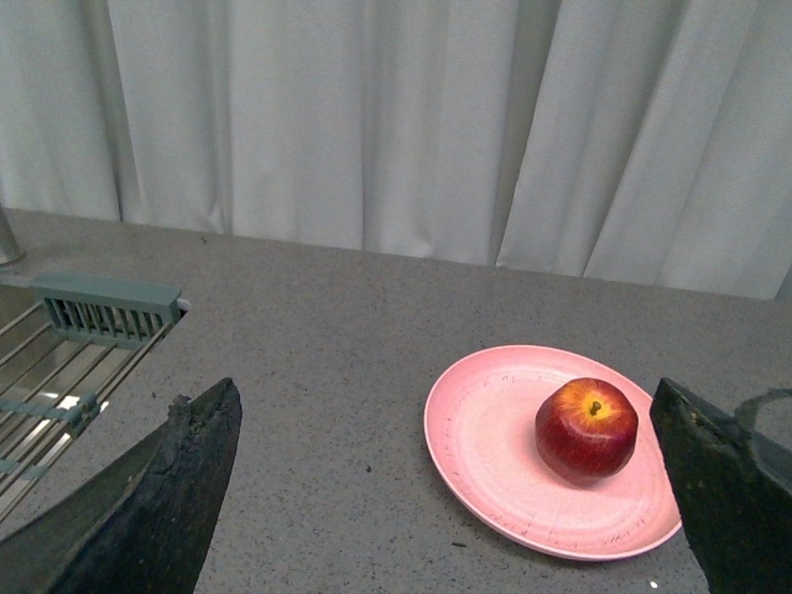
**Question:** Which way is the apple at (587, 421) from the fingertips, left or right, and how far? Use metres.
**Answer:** right by 0.138 m

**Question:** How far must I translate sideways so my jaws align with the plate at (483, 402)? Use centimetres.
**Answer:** right by 7.7 cm

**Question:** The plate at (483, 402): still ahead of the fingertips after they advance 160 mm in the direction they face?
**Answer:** yep

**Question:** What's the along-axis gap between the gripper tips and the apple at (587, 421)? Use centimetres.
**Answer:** 20.5 cm

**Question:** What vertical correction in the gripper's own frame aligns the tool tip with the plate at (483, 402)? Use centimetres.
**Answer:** down by 25.9 cm

